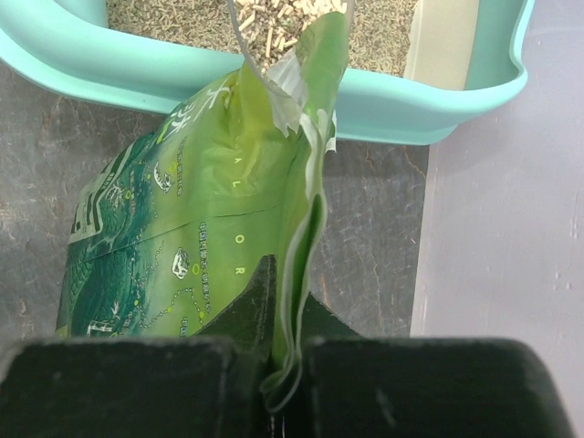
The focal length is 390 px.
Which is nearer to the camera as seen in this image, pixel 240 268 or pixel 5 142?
pixel 240 268

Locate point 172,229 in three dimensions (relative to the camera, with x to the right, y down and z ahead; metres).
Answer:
(-0.057, 0.005, 0.186)

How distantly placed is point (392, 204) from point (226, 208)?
39.3cm

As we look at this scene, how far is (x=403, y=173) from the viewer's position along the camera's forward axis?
532 millimetres

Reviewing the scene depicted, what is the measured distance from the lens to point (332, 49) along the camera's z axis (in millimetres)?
127

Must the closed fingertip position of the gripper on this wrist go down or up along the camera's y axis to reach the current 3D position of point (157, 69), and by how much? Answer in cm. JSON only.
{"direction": "up", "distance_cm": 11.4}

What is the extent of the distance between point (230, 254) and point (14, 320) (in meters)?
0.274

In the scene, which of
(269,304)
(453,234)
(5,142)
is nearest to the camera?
(269,304)

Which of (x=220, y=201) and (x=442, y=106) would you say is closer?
(x=220, y=201)

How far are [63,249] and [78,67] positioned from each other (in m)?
0.171

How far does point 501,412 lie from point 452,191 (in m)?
0.547

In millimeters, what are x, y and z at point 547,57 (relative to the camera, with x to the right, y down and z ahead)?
(281, -177, 435)

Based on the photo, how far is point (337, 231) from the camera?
488 millimetres

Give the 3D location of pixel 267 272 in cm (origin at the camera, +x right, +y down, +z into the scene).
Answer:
(-0.8, 1.7, 12.6)

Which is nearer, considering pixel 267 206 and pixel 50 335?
pixel 267 206

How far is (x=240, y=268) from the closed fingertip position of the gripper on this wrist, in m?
0.021

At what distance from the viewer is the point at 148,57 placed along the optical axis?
244 millimetres

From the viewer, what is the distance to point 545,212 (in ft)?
1.430

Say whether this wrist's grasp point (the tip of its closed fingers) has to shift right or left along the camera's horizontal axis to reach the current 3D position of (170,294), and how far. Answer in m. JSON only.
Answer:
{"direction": "left", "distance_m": 0.051}

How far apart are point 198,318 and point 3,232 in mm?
246

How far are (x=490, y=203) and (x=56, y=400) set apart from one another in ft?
1.741

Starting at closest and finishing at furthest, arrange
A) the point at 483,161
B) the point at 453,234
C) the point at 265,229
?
the point at 265,229 → the point at 483,161 → the point at 453,234

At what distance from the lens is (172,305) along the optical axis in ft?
0.584

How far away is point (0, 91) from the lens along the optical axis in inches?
11.96

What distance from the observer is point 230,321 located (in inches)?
3.44

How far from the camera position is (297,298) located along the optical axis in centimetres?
9.7

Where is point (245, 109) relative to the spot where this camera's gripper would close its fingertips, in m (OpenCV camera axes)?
(-0.016, -0.068, 0.030)
